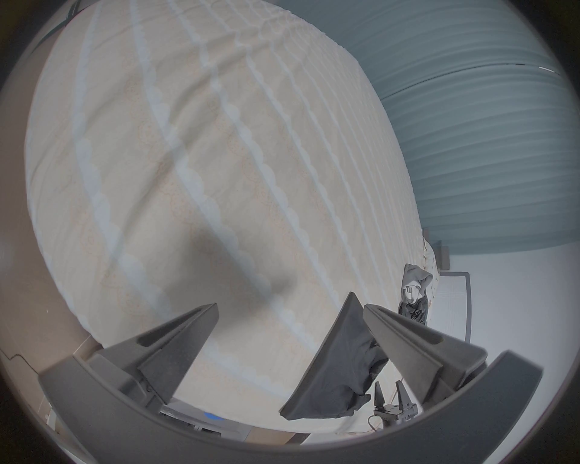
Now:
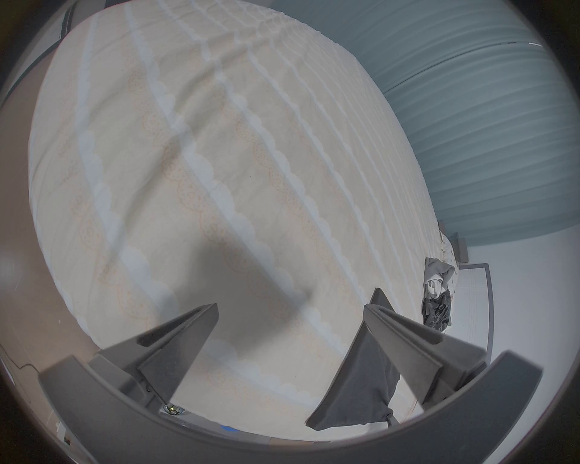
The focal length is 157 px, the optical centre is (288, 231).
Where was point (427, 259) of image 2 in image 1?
[406, 265]
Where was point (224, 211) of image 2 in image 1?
[212, 223]
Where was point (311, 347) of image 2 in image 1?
[285, 343]
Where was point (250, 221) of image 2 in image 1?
[235, 232]
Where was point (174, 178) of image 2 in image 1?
[167, 191]
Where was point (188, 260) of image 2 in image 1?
[180, 267]
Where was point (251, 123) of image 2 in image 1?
[242, 136]
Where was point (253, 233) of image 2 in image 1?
[237, 244]
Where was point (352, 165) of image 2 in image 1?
[338, 177]
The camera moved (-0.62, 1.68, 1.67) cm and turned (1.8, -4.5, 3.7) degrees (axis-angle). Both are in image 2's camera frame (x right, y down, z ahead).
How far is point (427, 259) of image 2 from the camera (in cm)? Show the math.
In image 1: (406, 265)
Lens distortion: too large to triangulate
Depth by eye ≈ 50.1 cm
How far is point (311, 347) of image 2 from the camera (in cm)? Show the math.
In image 1: (285, 343)
Lens distortion: too large to triangulate
Depth by eye ≈ 14.2 cm
